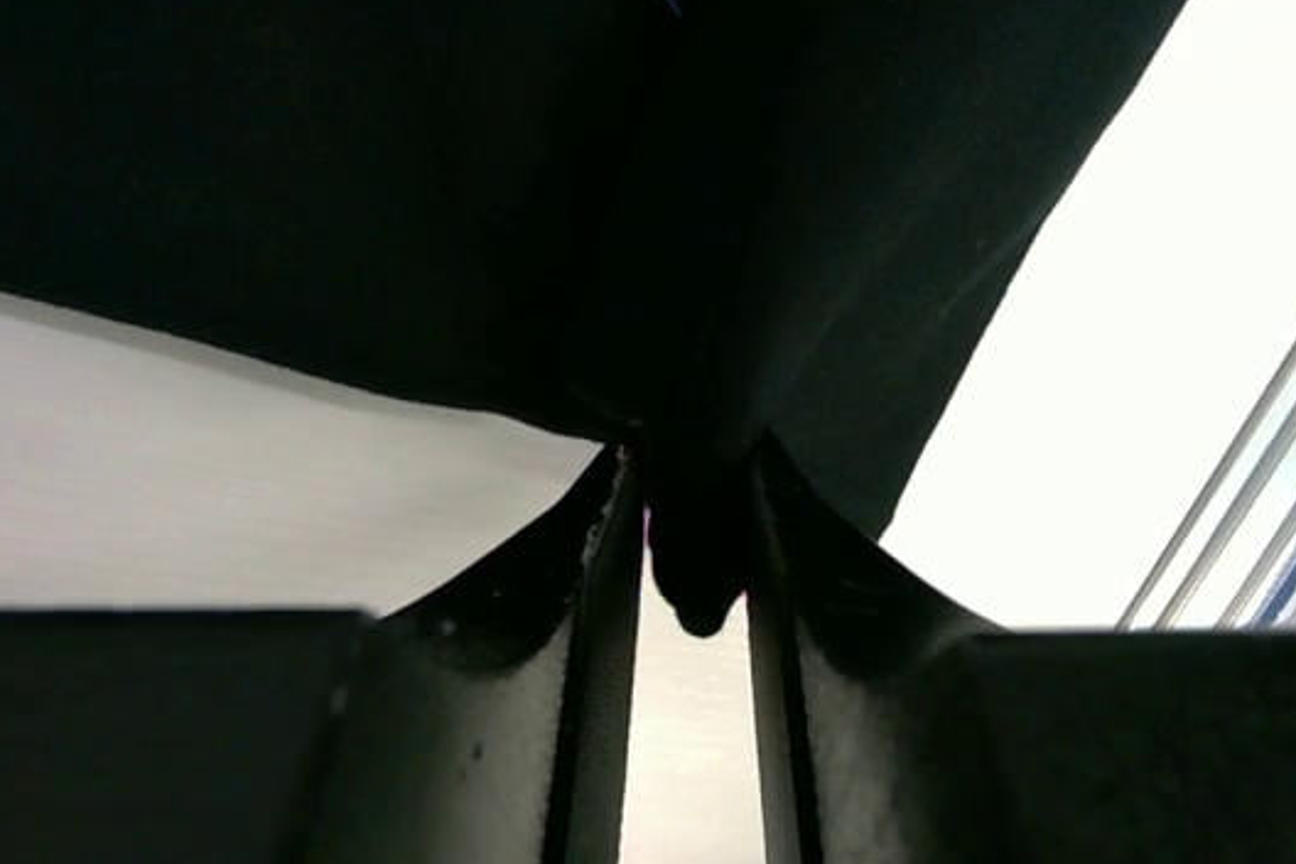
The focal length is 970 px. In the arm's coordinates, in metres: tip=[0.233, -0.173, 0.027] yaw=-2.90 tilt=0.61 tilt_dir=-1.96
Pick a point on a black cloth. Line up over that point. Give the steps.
Black cloth: at (597, 87)
Going straight down, the gripper lands at: (685, 445)
Offset right in the image ≈ -0.006 m
Offset up in the image ≈ 0.053 m
Image right, in the arm's axes = (cos(yaw), sin(yaw)) = (cos(-2.90), sin(-2.90)) = (-0.971, -0.239)
Image up, in the arm's axes = (-sin(yaw), cos(yaw)) = (0.239, -0.971)
Move = offset right × image right + offset up × image up = -0.006 × (-0.971, -0.239) + 0.053 × (0.239, -0.971) = (0.018, -0.050) m
New position = tip + move = (0.233, -0.173) + (0.018, -0.050) = (0.251, -0.223) m
Length of the move = √(0.018² + (-0.050)²) = 0.053 m
Lined up before the move (within 0.02 m)? 0.053 ≥ 0.02, so no
